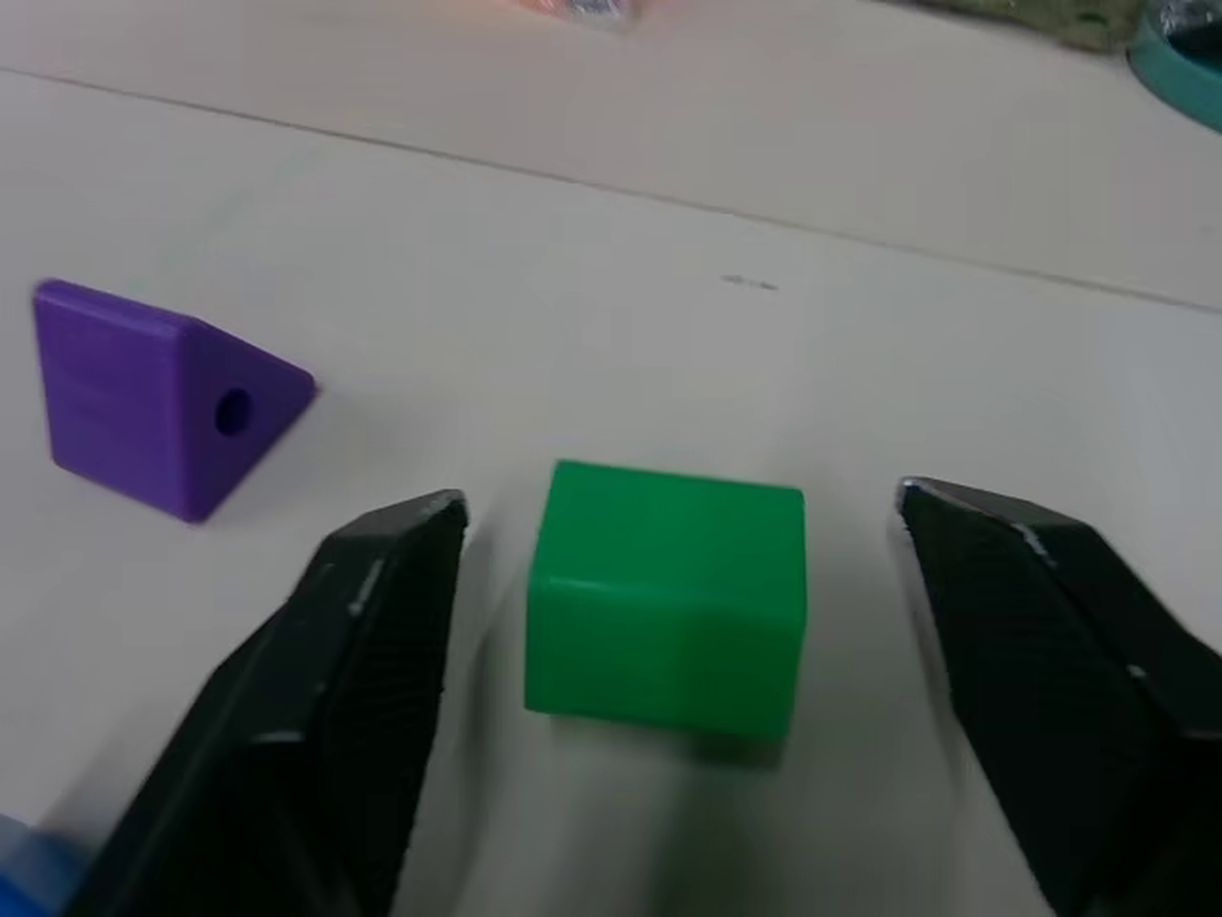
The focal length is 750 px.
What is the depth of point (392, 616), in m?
0.072
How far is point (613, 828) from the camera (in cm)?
8.9
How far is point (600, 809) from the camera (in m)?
0.091
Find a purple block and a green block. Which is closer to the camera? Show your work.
Purple block: pixel (153, 400), depth ≈ 11.0 cm
Green block: pixel (665, 595), depth ≈ 8.1 cm
Comparison: 8.1 < 11.0
Answer: green block
